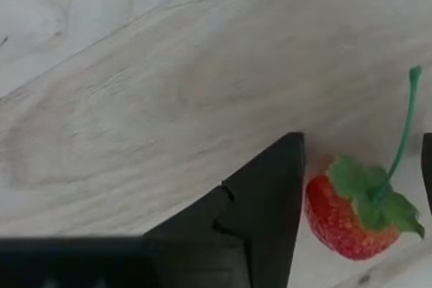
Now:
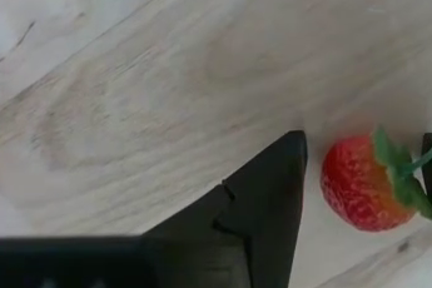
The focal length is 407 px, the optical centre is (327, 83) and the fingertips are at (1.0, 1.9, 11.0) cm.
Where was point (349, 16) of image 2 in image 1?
[323, 50]
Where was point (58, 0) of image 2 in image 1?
[34, 18]
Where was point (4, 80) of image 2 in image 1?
out of view
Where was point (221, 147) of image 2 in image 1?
[188, 170]
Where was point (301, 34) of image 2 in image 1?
[275, 64]
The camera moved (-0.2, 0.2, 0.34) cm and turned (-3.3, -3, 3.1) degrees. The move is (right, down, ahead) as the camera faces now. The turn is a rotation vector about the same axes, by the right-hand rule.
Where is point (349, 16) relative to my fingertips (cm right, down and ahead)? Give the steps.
Same point in image 1: (323, 50)
Lens distortion: small
With the camera's turn undone = (323, 50) rotated by (3.3, 3, -3.1) degrees = (342, 26)
Parallax in y = 26 - 16 = 10 px
Pixels from centre = 26 - 83 = -57 px
Depth = (focal length × move down - pixels from centre × move ahead) / parallax = (407 × 0.2 - (-57) × 0.34) / 10 = (81.4 - (-19.38)) / 10 = 100.78 / 10 = 10.1 cm
Right of the camera = (x - centre x) × depth / focal length = (349 - 327) × 10.1 / 407 = 0.5 cm
Down from the camera = (y - centre y) × depth / focal length = (16 - 83) × 10.1 / 407 = -1.7 cm
Offset = (right, down, depth) - fingertips = (0.5, -1.7, 10.1) - (1.0, 1.9, 11.0) = (-0.5, -3.6, -0.9) cm
Is that point where the fingertips would close? no
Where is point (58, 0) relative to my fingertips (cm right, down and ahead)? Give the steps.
Same point in image 1: (34, 18)
Lens distortion: small, but the point shifts too little to triangulate reliably
Depth by eye ≈ 9.6 cm
Right of the camera = (x - centre x) × depth / focal length = (58 - 327) × 9.6 / 407 = -6.3 cm
Down from the camera = (y - centre y) × depth / focal length = (0 - 83) × 9.6 / 407 = -2.0 cm
Offset = (right, down, depth) - fingertips = (-6.3, -2.0, 9.6) - (1.0, 1.9, 11.0) = (-7.3, -3.9, -1.4) cm
Is that point where the fingertips would close? no
